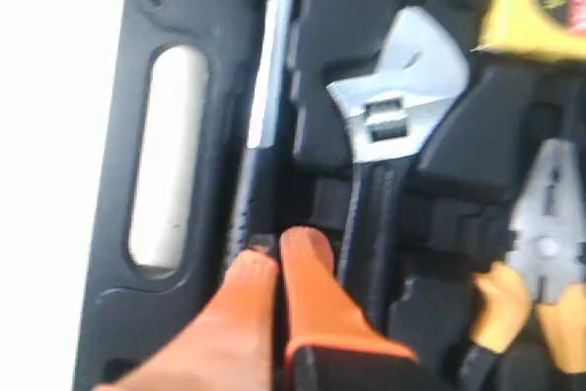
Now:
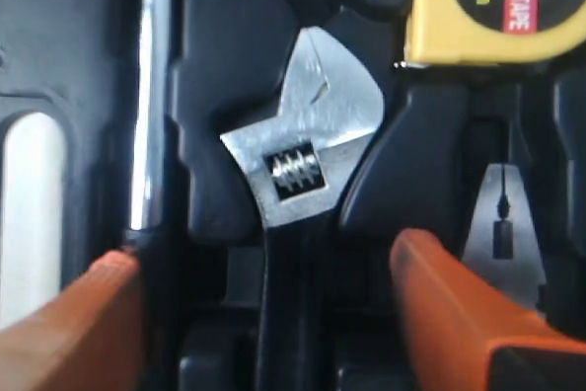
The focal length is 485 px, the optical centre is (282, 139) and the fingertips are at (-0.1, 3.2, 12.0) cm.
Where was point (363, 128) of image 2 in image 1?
[446, 95]
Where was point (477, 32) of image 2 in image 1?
[548, 29]
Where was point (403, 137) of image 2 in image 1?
[479, 107]
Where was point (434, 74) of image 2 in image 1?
[507, 60]
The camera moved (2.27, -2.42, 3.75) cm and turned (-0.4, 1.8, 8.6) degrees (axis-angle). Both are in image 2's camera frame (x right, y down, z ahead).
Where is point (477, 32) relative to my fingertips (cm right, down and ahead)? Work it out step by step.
In image 1: (548, 29)
Lens distortion: small
With the camera's turn undone = (548, 29) rotated by (0.4, -1.8, -8.6) degrees = (510, -10)
Shift in y = -10 - 32 = -42 px
Pixels from centre = -10 - 139 = -149 px
Depth = (focal length × move down - pixels from centre × move ahead) / shift = (485 × (-2.42) - (-149) × 3.75) / (-42) = (-1173.7 - (-558.75)) / (-42) = -614.95 / (-42) = 14.6 cm
Right of the camera = (x - centre x) × depth / focal length = (477 - 282) × 14.6 / 485 = 5.9 cm
Down from the camera = (y - centre y) × depth / focal length = (32 - 139) × 14.6 / 485 = -3.2 cm
From the fingertips = (right, down, depth) - fingertips = (5.9, -3.2, 14.6) - (-0.1, 3.2, 12.0) = (6.0, -6.4, 2.6) cm
Between the fingers? no
